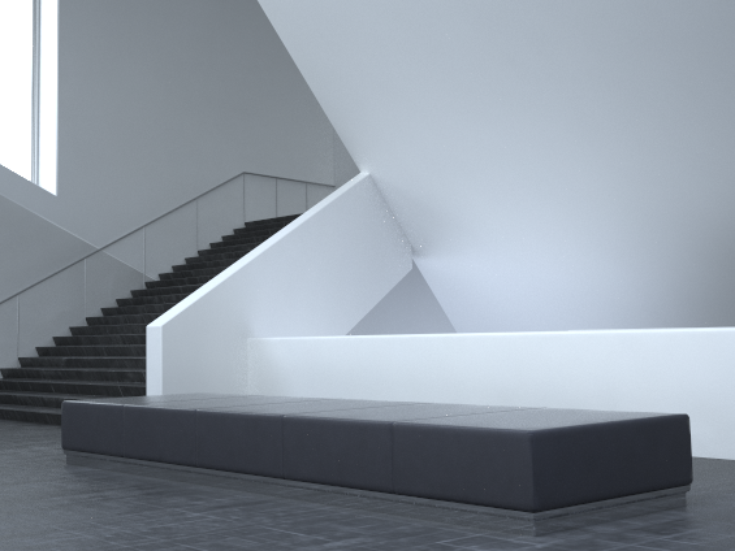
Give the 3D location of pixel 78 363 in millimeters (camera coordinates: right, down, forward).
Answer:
(-4529, 1367, 18304)

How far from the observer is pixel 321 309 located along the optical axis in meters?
17.1

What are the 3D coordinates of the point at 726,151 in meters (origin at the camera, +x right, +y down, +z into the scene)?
(3.82, -1.32, 12.14)

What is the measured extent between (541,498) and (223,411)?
310 centimetres

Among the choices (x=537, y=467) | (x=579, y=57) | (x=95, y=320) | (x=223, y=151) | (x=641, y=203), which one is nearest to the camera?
(x=537, y=467)

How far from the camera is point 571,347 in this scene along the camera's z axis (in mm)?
10974

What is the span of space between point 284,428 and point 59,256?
13.8 metres

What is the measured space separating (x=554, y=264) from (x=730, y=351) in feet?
24.7

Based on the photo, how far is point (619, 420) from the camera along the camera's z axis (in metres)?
6.90

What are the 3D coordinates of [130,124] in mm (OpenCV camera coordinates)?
(-4616, -2957, 22418)

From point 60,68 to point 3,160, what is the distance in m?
1.99

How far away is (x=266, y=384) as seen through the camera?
14.9m

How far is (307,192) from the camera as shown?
88.7ft

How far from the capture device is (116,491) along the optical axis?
8671 millimetres

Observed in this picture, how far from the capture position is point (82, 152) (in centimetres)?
2138

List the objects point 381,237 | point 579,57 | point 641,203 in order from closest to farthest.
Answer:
point 579,57 → point 641,203 → point 381,237

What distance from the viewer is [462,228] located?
1819cm

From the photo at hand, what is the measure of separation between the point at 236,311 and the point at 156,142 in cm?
895

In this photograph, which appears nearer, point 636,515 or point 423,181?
point 636,515

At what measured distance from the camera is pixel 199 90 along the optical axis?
24.1m

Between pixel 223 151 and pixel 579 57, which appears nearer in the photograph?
pixel 579 57

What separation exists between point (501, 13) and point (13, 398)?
9.57m

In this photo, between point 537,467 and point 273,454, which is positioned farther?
point 273,454
